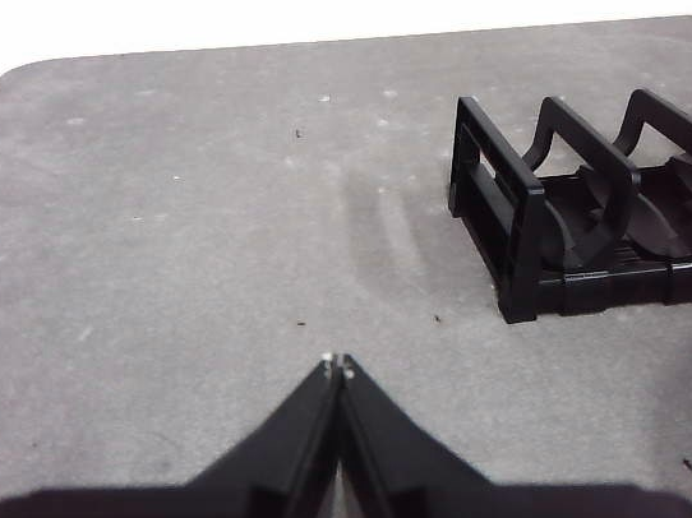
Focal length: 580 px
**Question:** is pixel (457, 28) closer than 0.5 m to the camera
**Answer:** no

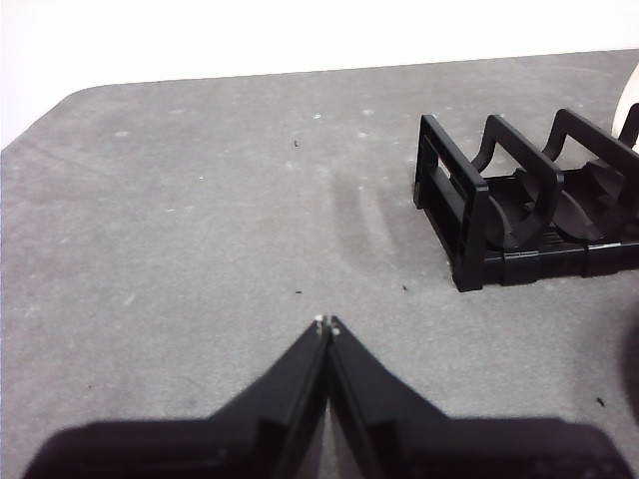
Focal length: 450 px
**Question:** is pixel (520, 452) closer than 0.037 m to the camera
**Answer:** no

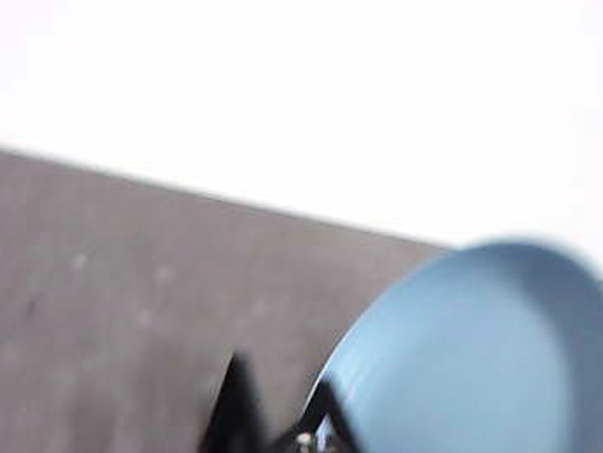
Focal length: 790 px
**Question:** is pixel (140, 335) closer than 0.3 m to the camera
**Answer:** no

